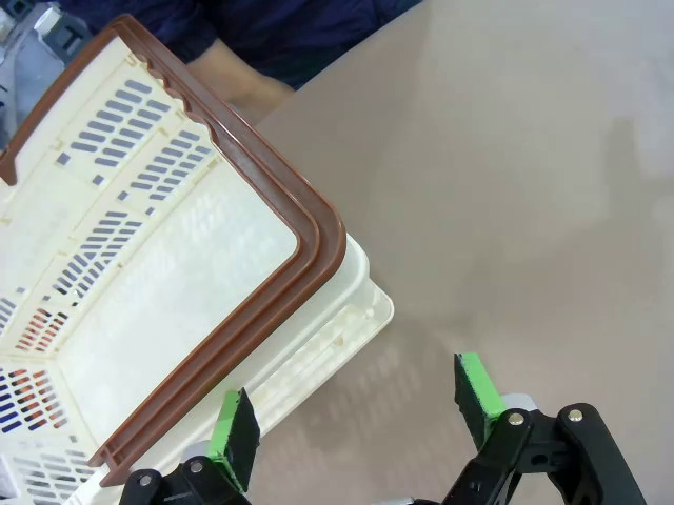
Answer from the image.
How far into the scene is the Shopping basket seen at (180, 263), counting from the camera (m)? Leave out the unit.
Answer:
0.358
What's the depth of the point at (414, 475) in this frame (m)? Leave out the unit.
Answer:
0.274
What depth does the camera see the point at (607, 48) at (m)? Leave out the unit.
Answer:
0.382
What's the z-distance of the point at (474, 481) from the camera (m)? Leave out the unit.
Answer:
0.075
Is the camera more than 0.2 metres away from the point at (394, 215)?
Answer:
yes
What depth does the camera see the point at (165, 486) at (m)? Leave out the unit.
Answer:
0.084
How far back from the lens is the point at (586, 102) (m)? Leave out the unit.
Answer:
0.358
